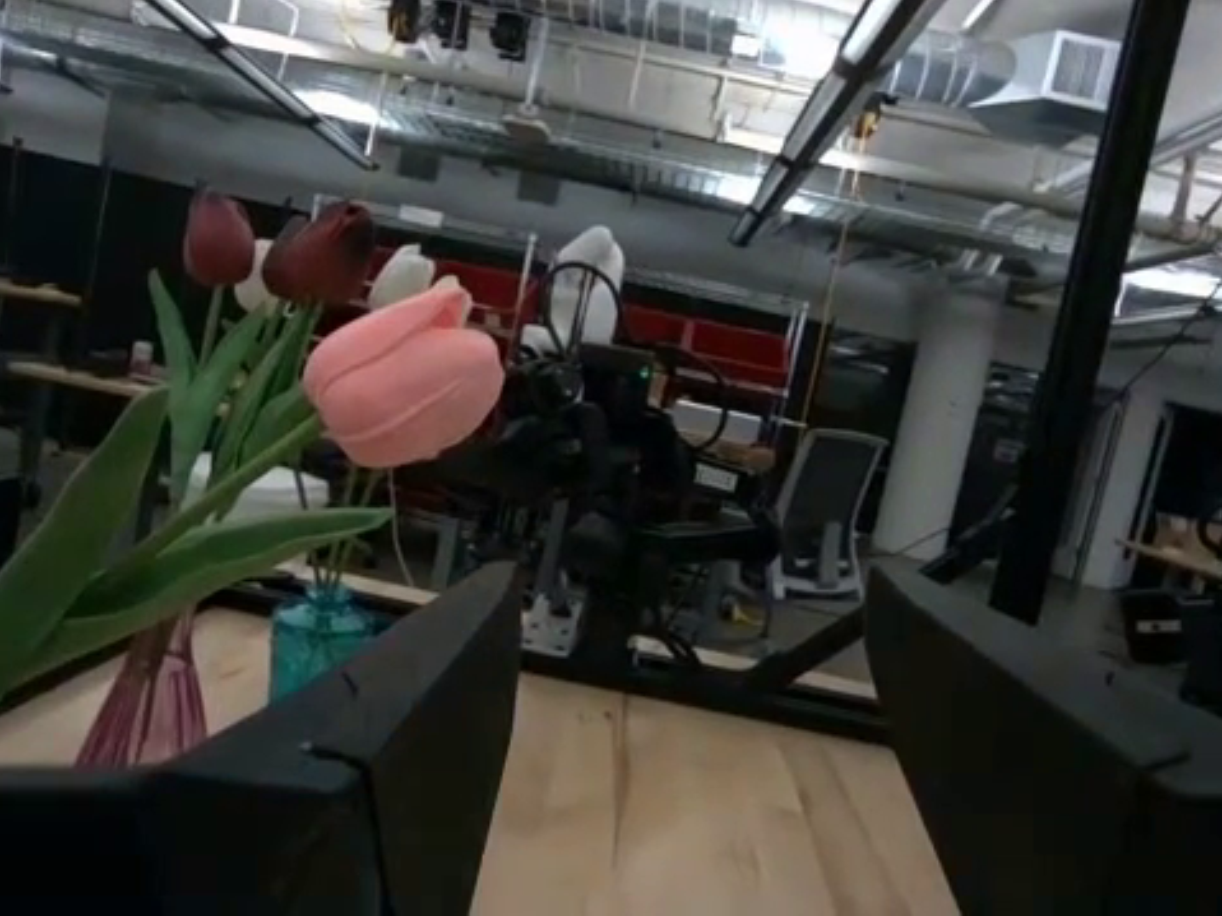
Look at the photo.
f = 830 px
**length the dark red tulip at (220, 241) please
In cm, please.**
About 4.4 cm

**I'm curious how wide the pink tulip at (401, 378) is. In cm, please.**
About 4.4 cm

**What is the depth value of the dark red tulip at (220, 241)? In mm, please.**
About 402 mm

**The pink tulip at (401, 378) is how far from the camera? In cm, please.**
About 18.9 cm

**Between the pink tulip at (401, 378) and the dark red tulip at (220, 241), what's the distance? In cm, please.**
About 27.5 cm

